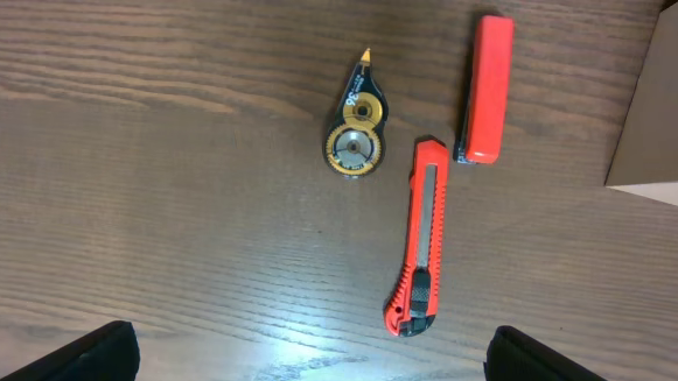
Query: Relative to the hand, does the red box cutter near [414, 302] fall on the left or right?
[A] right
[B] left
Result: A
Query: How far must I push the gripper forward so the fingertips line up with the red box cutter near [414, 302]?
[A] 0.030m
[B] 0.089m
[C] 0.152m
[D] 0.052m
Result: C
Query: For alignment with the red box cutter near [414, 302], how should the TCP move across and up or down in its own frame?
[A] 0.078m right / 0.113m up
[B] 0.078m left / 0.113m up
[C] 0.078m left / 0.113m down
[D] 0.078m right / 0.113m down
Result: D
